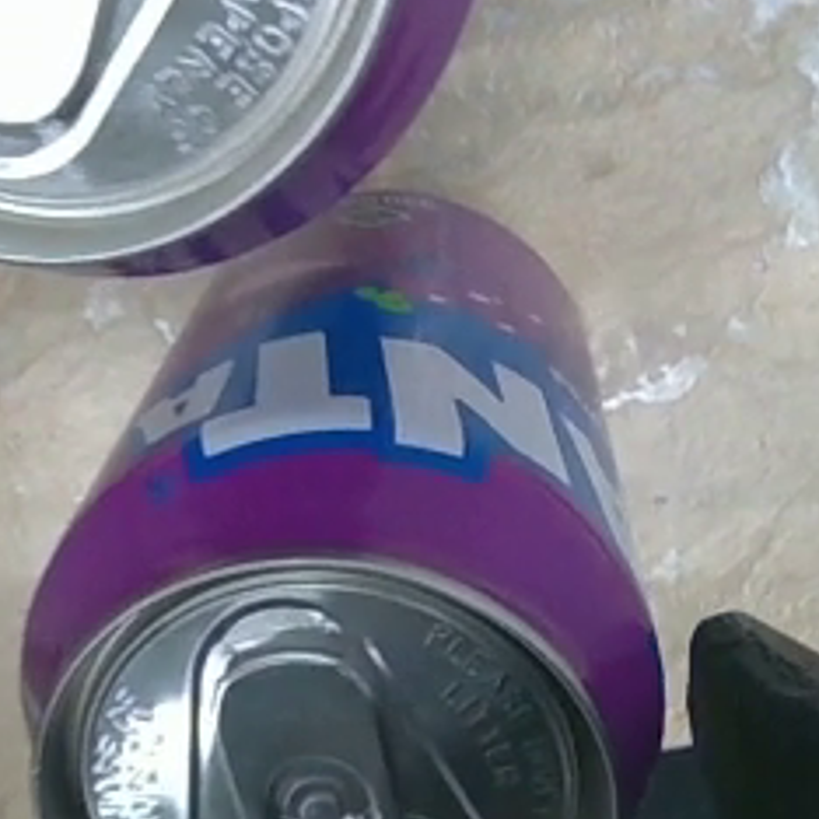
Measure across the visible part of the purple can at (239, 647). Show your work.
Physical span ~ 5.7 cm
Opposite edges: (25, 699), (631, 555)
Span in pixels = sqrt((631 - 25)**2 + (699 - 555)**2) = 623 px
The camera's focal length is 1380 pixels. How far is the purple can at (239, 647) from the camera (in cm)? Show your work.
Depth = focal length * physical span / span in pixels = 1380 * 5.7 / 623 = 12.6 cm
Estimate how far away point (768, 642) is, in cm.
13.3
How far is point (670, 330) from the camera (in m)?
0.219
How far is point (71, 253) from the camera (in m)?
0.106
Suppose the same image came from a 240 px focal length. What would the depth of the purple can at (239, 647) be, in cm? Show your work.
Depth = focal length * physical span / span in pixels = 240 * 5.7 / 623 = 2.2 cm
